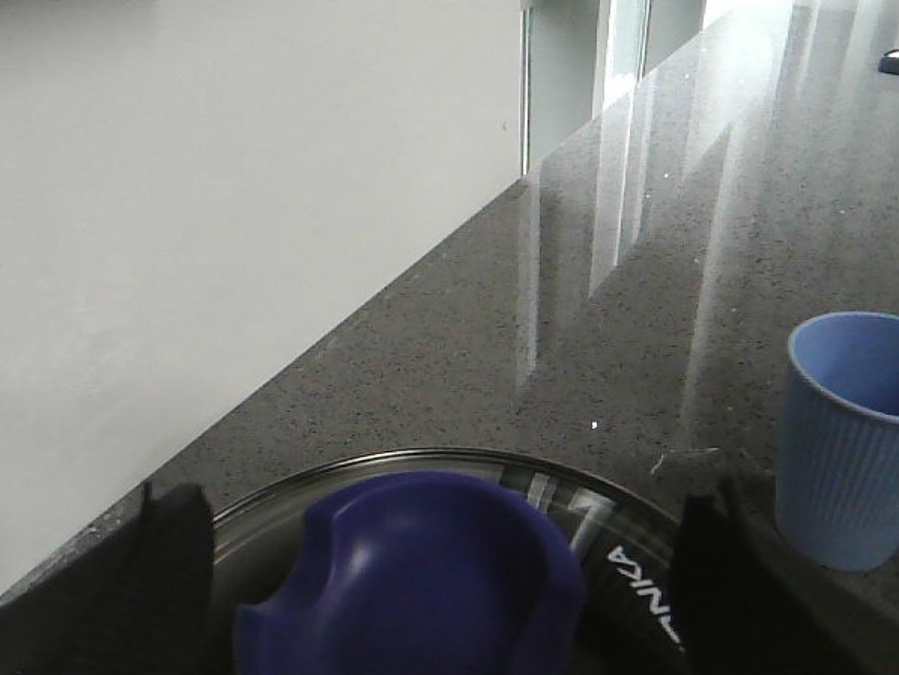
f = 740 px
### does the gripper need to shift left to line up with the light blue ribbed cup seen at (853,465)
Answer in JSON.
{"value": false}

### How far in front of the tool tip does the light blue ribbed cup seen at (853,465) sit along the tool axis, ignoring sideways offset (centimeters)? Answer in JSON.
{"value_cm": 17.6}

